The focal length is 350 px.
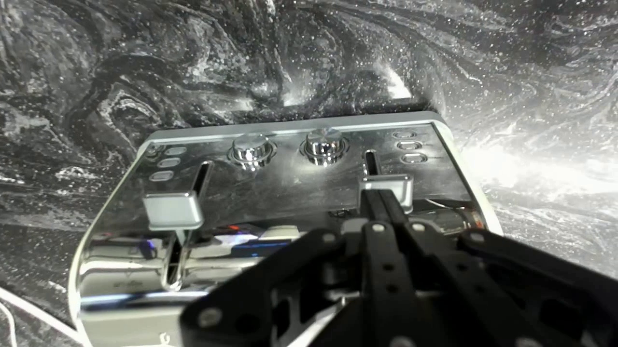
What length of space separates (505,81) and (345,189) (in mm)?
183

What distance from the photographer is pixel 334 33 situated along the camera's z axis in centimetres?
28.4

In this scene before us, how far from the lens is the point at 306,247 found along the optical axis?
11.4 cm

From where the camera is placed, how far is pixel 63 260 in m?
0.427

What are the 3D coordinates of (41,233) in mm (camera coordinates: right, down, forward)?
(-308, 67, 404)

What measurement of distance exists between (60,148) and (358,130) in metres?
0.286

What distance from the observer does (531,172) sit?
1.170 ft

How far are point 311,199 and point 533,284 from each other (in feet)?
0.488

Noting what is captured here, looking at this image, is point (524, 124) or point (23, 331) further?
point (23, 331)

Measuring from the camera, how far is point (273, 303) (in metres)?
0.094

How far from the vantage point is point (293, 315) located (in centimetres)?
10.6

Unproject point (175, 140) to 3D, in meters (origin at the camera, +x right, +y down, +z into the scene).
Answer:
(-0.117, -0.030, 0.303)

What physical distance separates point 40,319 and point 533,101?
0.657 metres

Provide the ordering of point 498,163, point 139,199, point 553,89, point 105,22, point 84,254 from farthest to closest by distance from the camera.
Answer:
point 498,163
point 553,89
point 105,22
point 139,199
point 84,254

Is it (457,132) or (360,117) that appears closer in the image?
(360,117)

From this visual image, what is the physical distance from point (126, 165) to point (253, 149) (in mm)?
164

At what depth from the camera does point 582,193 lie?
0.371m

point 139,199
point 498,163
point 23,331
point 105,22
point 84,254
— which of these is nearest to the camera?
point 84,254

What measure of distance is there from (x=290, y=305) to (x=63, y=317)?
0.539m

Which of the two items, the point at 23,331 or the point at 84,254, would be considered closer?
the point at 84,254

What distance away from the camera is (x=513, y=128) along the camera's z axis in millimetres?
331

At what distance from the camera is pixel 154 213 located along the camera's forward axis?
0.666ft

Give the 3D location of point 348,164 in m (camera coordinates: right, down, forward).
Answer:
(0.027, -0.008, 0.259)
